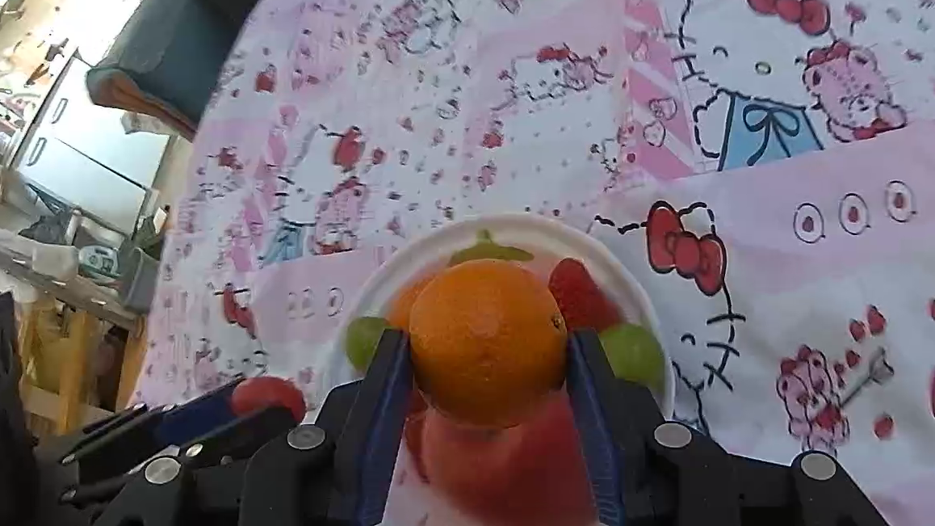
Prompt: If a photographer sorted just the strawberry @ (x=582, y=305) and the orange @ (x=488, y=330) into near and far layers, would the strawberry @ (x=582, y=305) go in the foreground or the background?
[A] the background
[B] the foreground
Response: A

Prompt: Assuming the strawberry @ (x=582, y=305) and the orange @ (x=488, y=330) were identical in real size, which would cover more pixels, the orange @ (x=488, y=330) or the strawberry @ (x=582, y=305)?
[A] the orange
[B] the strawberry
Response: A

